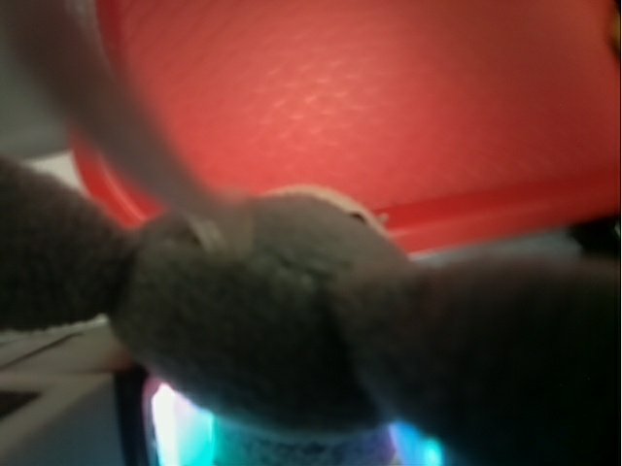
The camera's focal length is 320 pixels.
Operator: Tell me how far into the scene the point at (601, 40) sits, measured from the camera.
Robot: Looks like 5.2 in.
